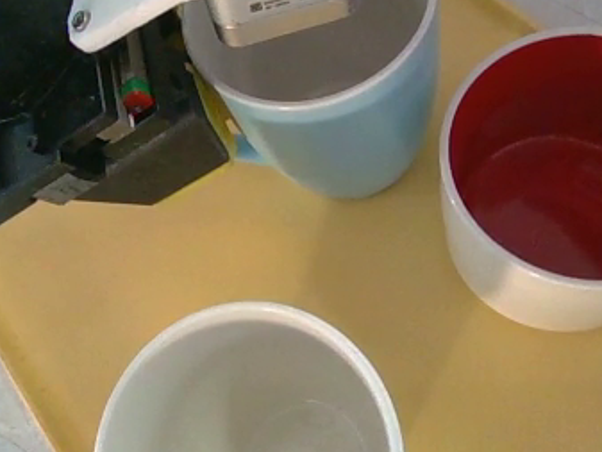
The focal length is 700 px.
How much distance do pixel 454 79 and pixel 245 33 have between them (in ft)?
0.516

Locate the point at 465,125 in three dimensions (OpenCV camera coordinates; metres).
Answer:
(0.056, -0.034, 0.239)

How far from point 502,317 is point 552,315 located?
3.9cm

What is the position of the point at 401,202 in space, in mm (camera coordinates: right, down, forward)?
(42, -10, 301)

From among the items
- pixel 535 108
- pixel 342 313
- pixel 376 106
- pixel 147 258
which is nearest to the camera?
pixel 376 106

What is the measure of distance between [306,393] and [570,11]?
0.206m

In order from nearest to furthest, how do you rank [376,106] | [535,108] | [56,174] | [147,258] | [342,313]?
[56,174], [376,106], [535,108], [342,313], [147,258]

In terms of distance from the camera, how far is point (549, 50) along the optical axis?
0.229m

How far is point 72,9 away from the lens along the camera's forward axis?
0.180 meters

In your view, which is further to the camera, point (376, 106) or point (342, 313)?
point (342, 313)

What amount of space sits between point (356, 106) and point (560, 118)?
11.0 cm

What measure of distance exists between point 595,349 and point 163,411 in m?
0.160

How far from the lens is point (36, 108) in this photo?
0.622 feet

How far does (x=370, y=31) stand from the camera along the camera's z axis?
0.251 m

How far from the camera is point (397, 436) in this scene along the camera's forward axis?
17.6 centimetres

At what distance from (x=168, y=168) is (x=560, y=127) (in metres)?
0.159

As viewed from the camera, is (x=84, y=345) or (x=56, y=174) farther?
(x=84, y=345)

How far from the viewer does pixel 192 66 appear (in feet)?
0.680

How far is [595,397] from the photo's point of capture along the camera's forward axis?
265 millimetres

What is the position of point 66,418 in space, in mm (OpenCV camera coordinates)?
(-99, 81, 298)

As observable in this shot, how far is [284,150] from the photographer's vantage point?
0.226 meters

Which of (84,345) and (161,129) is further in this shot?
(84,345)

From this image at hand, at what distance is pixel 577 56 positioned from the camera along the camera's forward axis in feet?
0.759
